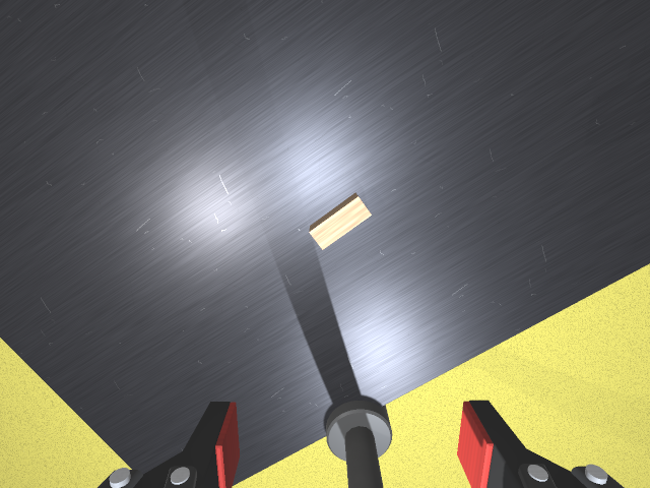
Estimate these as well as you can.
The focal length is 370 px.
viewer distance to the block seen at column 339, row 221 - 0.401 meters
3D dist the block seen at column 339, row 221 to the surface at column 5, row 385 - 1.471 meters
spatial distance the surface at column 631, row 467 to the surface at column 150, row 122 - 1.905 meters
